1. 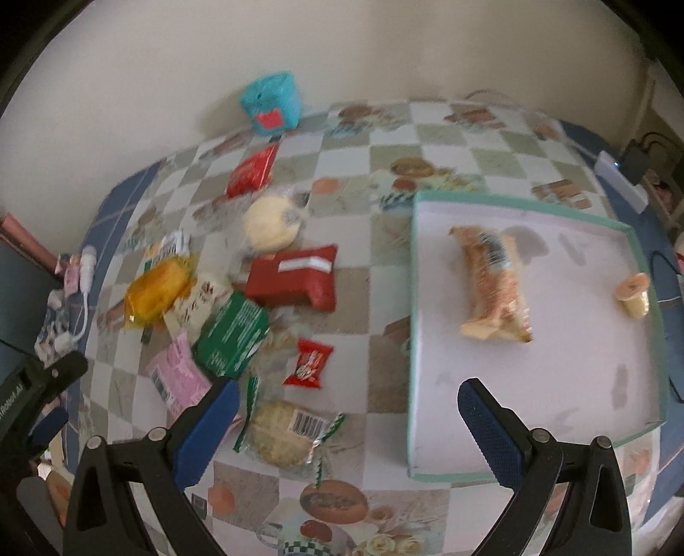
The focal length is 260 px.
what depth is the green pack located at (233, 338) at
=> 7.8 inches
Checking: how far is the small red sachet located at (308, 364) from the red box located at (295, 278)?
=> 2.7 inches
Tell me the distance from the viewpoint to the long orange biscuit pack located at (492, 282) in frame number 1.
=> 6.4 inches
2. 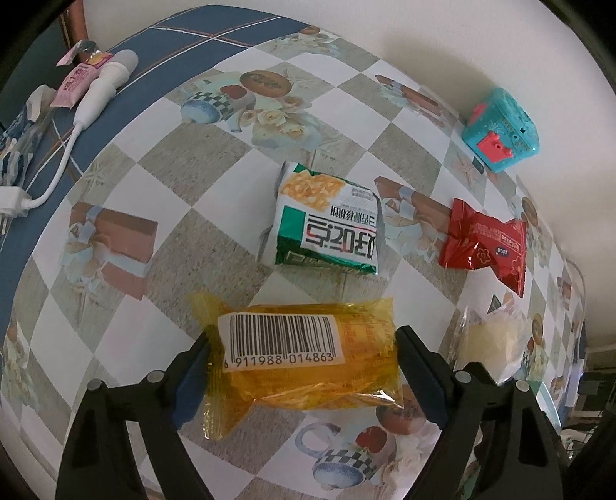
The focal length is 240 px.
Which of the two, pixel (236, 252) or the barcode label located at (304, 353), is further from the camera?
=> pixel (236, 252)
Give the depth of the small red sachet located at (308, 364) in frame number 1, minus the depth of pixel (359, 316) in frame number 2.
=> 3.1 inches
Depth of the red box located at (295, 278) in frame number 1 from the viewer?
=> 8.2 inches
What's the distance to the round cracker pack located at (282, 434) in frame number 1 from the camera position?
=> 6.6 inches
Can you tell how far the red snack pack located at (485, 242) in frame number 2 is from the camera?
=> 5.5 inches
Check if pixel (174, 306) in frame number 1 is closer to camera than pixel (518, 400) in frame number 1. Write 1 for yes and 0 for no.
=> 0
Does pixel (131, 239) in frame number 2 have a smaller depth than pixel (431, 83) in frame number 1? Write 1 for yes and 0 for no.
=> 1
